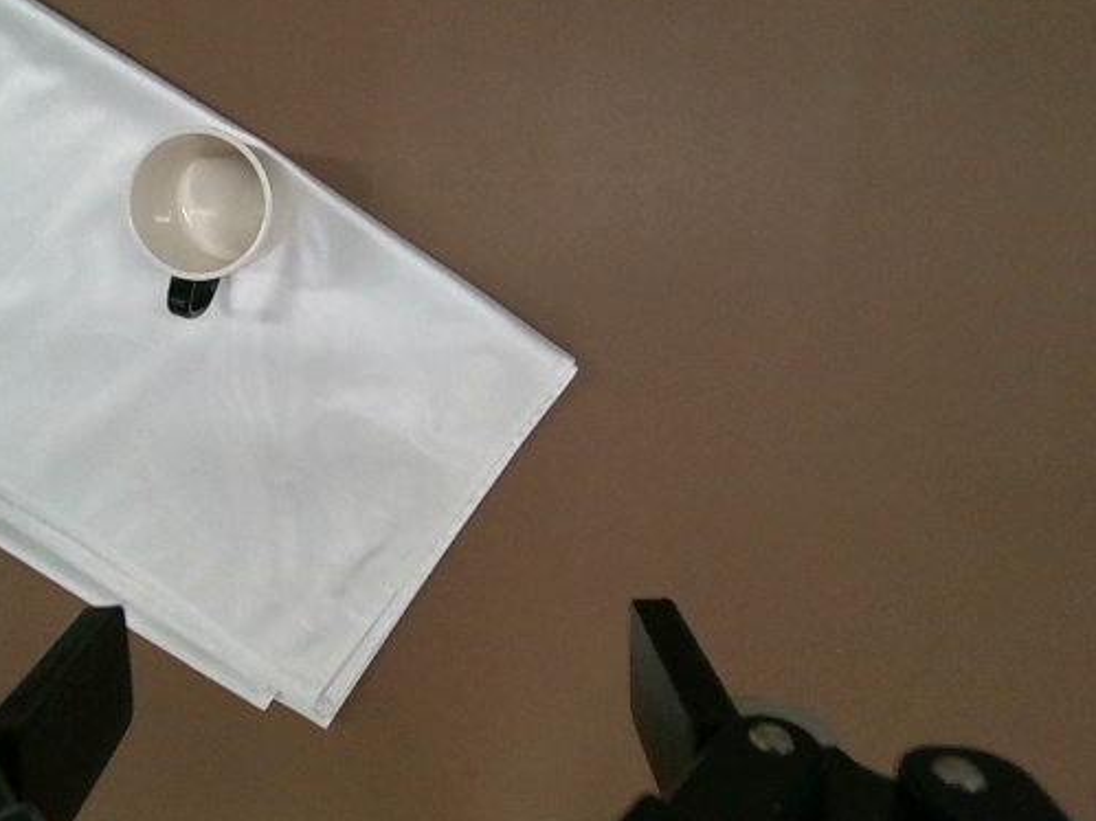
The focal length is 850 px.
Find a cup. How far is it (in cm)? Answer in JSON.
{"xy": [200, 189], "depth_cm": 60.8}
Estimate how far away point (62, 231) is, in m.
0.613
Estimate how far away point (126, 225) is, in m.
0.613
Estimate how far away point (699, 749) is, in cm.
11.2
